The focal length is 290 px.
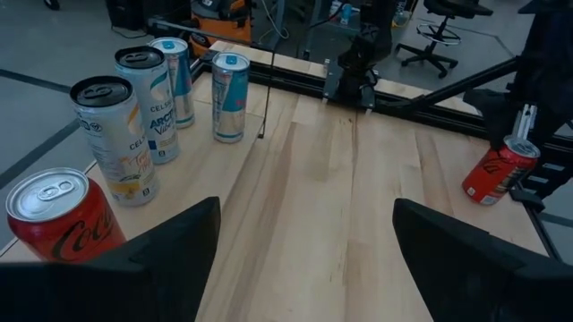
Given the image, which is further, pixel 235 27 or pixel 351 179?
pixel 235 27

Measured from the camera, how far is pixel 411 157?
60.3 cm

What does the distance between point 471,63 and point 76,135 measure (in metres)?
3.746

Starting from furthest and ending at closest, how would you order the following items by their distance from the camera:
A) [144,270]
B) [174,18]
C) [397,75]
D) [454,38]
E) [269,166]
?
[454,38], [397,75], [174,18], [269,166], [144,270]

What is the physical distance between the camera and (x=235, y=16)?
2299 mm

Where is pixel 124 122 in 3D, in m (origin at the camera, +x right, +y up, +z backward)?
(-0.162, 0.040, -0.283)

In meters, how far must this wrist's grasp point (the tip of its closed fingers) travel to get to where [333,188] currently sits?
0.406

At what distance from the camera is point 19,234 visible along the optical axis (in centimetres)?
21.7

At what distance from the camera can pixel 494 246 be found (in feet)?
0.232

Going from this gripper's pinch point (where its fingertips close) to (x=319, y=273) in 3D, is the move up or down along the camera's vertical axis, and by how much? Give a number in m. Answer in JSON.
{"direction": "down", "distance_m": 0.130}

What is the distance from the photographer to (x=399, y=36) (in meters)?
3.457

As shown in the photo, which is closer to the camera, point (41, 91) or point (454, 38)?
point (41, 91)

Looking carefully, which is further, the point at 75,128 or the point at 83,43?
the point at 83,43

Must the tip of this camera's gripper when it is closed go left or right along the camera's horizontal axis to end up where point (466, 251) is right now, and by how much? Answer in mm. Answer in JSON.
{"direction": "right", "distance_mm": 36}

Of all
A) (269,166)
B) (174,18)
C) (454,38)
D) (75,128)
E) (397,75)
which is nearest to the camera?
(269,166)

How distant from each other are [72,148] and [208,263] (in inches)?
74.92

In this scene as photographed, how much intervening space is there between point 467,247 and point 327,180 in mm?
448

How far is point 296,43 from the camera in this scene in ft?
10.069

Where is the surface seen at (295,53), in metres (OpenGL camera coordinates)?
(0.066, 1.104, -2.885)

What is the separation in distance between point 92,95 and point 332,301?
35.6 cm

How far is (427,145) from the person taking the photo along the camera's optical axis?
64.4 cm

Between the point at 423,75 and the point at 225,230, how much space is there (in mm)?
3104

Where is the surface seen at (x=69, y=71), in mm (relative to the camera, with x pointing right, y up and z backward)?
(-1602, 679, -2097)

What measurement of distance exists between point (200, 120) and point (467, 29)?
15.177 ft

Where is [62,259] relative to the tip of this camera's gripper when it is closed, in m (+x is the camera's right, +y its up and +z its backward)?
(-0.200, -0.062, -0.131)

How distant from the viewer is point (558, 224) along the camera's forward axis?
5.781 feet

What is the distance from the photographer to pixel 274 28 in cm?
307.6
